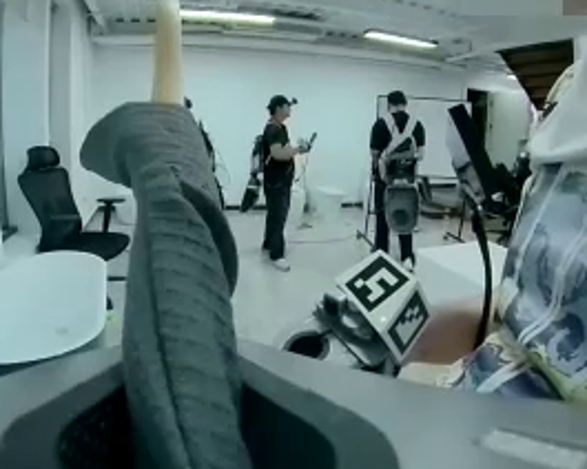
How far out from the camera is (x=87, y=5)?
2.500 m

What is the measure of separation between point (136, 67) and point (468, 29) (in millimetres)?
4450

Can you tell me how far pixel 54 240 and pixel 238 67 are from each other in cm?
332.7

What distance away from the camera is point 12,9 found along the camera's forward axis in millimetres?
1365

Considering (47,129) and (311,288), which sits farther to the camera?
(311,288)

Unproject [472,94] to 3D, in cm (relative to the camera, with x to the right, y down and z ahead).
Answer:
(316.2, -222.6, 541.5)

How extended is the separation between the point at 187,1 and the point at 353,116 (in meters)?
2.942

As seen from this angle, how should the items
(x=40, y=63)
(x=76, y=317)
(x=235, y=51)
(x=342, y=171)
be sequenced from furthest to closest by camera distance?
1. (x=342, y=171)
2. (x=235, y=51)
3. (x=40, y=63)
4. (x=76, y=317)

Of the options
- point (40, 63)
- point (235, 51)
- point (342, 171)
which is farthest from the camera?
point (342, 171)

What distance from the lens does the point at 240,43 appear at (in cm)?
385.0

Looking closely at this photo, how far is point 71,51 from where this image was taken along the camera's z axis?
94.07 inches

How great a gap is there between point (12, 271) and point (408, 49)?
18.613ft

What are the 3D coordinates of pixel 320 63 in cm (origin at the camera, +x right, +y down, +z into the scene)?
(48.2, -240.1, 448.6)

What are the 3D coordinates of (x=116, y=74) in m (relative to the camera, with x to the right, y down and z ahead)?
(-2.167, -2.045, 3.485)

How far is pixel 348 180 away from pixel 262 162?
2615 millimetres

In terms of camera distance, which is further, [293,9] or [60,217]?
[293,9]

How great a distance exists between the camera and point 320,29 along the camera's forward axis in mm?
4067

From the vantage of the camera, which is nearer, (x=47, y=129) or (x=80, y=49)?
(x=47, y=129)

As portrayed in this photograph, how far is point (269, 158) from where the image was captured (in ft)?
9.283

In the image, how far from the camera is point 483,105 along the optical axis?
5350mm

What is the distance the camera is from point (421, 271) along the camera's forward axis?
7.019 ft

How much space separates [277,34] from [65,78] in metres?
2.773

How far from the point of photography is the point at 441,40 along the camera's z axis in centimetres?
452.6
